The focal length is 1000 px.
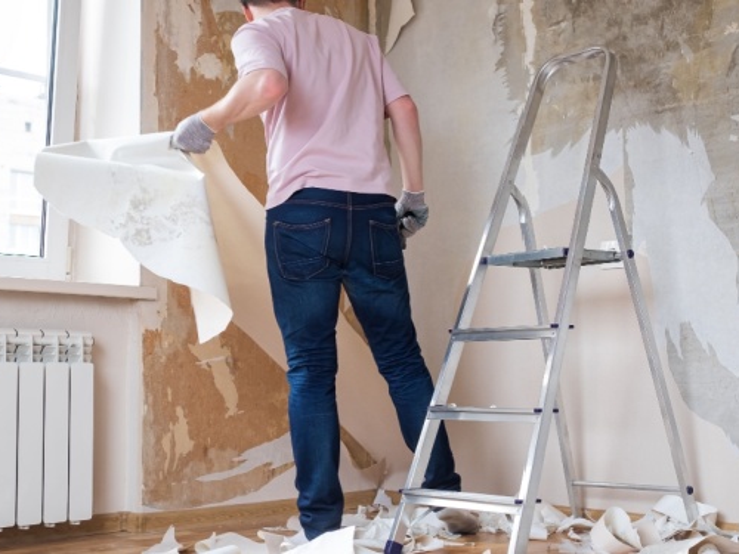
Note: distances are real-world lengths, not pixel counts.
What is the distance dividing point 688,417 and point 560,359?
2.15 ft

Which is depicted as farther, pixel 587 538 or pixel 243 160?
pixel 243 160

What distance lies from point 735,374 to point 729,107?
27.3 inches

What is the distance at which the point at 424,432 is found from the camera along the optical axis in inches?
89.4

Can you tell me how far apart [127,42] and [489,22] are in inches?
45.0

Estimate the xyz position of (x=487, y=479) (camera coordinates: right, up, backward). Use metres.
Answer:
(0.37, -0.64, -3.13)

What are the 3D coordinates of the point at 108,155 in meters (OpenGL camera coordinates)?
(-0.62, 0.29, -2.39)

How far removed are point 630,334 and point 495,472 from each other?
25.3 inches

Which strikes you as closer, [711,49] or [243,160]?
[711,49]

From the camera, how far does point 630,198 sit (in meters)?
2.81

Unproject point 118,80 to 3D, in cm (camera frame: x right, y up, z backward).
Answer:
(-76, 59, -303)

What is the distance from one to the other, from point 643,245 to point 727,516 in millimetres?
747

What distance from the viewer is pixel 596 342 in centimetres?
287

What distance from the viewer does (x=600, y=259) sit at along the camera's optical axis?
2.48 meters

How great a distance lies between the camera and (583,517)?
2.78 m

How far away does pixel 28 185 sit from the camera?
2976 millimetres

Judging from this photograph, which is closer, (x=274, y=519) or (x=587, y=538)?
(x=587, y=538)

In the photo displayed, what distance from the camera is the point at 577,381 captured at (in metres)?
2.92

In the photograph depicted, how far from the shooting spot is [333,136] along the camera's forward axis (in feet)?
8.08

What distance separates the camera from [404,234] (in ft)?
8.80

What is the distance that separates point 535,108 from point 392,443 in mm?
1244
